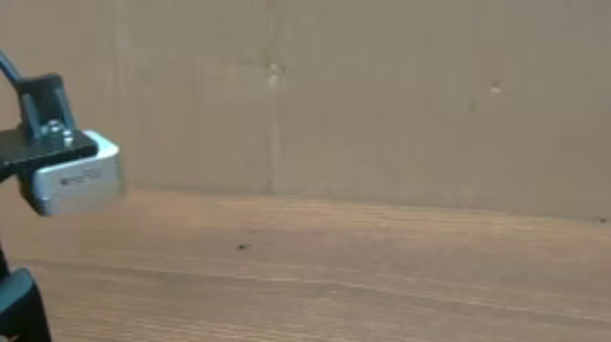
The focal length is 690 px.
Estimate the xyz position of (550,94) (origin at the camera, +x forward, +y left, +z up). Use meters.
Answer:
(0.580, -0.203, 0.063)

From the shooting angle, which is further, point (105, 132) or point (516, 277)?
point (105, 132)

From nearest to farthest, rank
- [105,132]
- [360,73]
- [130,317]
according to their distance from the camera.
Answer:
1. [130,317]
2. [360,73]
3. [105,132]

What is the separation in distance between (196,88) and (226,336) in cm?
27.7

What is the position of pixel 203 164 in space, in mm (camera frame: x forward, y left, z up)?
(665, 98, 6)

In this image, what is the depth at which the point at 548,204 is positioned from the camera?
0.608 m

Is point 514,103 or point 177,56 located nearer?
point 514,103

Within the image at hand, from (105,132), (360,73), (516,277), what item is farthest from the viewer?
(105,132)

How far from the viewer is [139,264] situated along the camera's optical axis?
20.89 inches

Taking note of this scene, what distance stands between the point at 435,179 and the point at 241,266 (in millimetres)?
201

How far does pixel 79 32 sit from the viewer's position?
0.648 metres

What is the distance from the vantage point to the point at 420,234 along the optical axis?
57.6 cm

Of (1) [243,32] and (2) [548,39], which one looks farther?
(1) [243,32]

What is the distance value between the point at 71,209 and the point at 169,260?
234mm

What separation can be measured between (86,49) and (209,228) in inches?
8.36

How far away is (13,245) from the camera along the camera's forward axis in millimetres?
564

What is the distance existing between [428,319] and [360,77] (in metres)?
0.237

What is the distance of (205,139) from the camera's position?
0.656 meters

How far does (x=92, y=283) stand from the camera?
1.661 feet

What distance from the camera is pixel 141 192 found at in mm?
669

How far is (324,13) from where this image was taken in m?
0.597

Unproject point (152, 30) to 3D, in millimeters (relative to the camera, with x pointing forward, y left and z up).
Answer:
(633, 139, 126)

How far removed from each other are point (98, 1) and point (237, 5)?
131 mm
